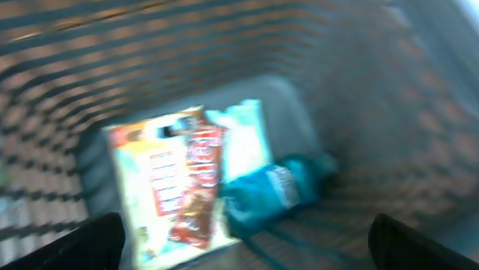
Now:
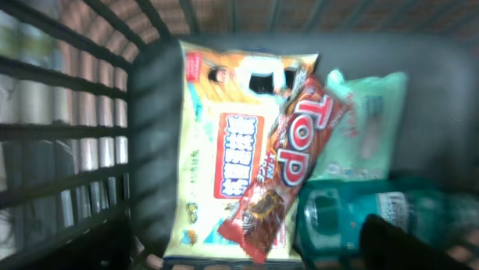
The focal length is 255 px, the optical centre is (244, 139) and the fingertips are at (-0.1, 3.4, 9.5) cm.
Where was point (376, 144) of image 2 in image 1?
[257, 143]
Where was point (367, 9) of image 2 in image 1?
[217, 72]
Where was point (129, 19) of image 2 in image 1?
[62, 121]
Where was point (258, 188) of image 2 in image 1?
[187, 196]
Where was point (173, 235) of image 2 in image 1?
[135, 262]
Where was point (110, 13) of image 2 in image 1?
[50, 120]
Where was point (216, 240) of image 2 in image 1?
[170, 247]
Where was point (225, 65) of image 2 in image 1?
[137, 129]
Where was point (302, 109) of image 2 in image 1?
[196, 137]
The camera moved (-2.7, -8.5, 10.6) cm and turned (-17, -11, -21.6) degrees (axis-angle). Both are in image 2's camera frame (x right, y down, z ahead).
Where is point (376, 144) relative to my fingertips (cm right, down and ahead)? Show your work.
In image 1: (257, 143)
Lens distortion: small
With the camera's turn undone = (257, 143) rotated by (17, 11, 21.6) degrees = (320, 81)
Disparity in y = 81 - 144 = -63 px
Pixels from centre = 81 - 139 = -58 px
Depth = (focal length * move down - pixels from centre * move ahead) / disparity = (255 * (-8.5) - (-58) * 10.6) / (-63) = (-2167.5 - (-614.8)) / (-63) = -1552.7 / (-63) = 24.6 cm
Right of the camera = (x - centre x) * depth / focal length = (376 - 244) * 24.6 / 255 = 12.7 cm
Down from the camera = (y - centre y) * depth / focal length = (144 - 139) * 24.6 / 255 = 0.5 cm
From the fingertips = (right, down, depth) - fingertips = (12.7, 0.5, 24.6) - (-0.1, 3.4, 9.5) = (12.8, -2.9, 15.1) cm
Between the fingers? no
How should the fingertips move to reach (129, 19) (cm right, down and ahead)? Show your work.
In image 1: (62, 121)
Lens distortion: small
With the camera's turn undone = (62, 121) rotated by (17, 11, 21.6) degrees = (145, -10)
Disparity in y = -10 - 19 = -29 px
Pixels from centre = -10 - 139 = -149 px
Depth = (focal length * move down - pixels from centre * move ahead) / disparity = (255 * (-8.5) - (-149) * 10.6) / (-29) = (-2167.5 - (-1579.4)) / (-29) = -588.1 / (-29) = 20.3 cm
Right of the camera ≈ -9.3 cm
Down from the camera ≈ -9.7 cm
From the fingertips = (right, down, depth) - fingertips = (-9.3, -9.7, 20.3) - (-0.1, 3.4, 9.5) = (-9.2, -13.1, 10.8) cm
Between the fingers? no
